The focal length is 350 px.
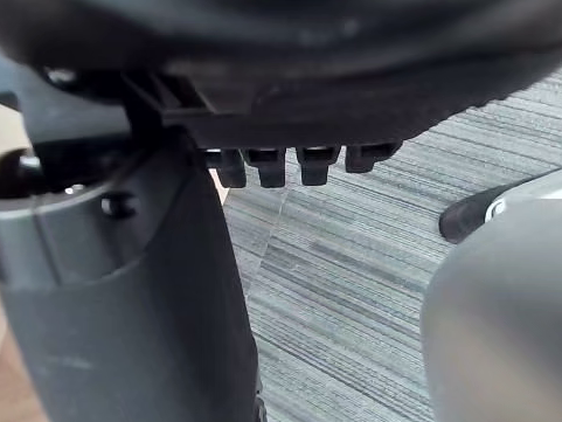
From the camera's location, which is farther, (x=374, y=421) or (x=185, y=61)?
(x=374, y=421)

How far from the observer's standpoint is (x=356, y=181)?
613 mm

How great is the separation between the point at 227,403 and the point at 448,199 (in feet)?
1.86

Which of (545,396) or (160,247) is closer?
(160,247)

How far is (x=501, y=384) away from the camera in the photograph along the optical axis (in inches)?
6.46

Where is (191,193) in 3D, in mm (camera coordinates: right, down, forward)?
(-16, -3, 62)

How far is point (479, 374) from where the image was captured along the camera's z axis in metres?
0.18

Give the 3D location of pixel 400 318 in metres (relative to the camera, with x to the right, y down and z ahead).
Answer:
(0.192, 0.173, 0.563)

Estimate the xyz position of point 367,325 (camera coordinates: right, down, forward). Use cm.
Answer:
(14.3, 19.0, 57.8)

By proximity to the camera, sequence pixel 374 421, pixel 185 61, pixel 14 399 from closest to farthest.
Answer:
pixel 185 61 < pixel 374 421 < pixel 14 399

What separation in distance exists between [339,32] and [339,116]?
0.02m

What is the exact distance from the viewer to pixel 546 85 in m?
0.53

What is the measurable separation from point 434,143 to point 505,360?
1.533 feet

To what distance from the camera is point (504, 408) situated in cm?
15.6

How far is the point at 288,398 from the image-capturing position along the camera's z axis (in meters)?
0.61

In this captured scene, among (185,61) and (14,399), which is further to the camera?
(14,399)

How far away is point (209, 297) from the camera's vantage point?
63mm

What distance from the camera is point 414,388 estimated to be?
543 millimetres

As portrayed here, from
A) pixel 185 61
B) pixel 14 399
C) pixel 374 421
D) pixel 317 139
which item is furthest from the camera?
pixel 14 399

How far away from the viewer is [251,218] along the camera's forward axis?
0.67m

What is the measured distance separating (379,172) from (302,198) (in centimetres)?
14.1

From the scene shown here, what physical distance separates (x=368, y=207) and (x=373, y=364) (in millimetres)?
258

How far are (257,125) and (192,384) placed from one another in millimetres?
48
